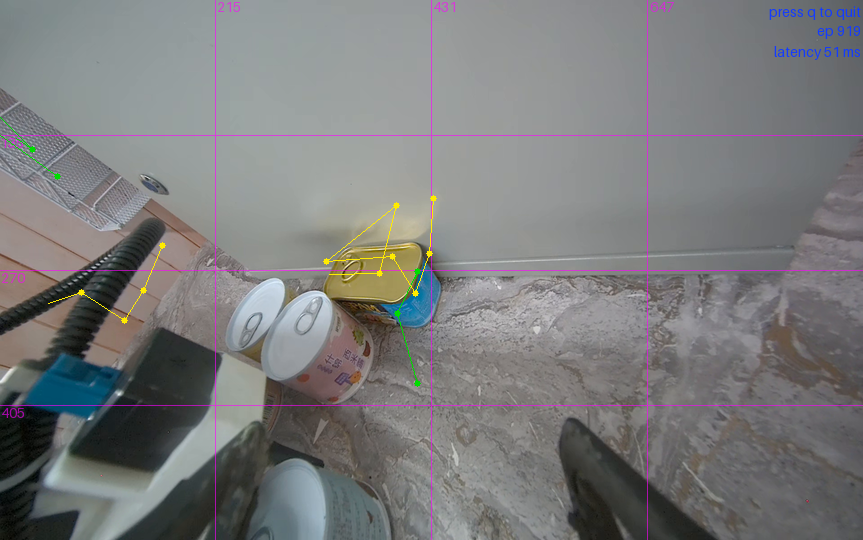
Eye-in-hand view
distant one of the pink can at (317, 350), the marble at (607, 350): The pink can
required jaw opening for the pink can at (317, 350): 95 mm
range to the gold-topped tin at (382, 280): 255 mm
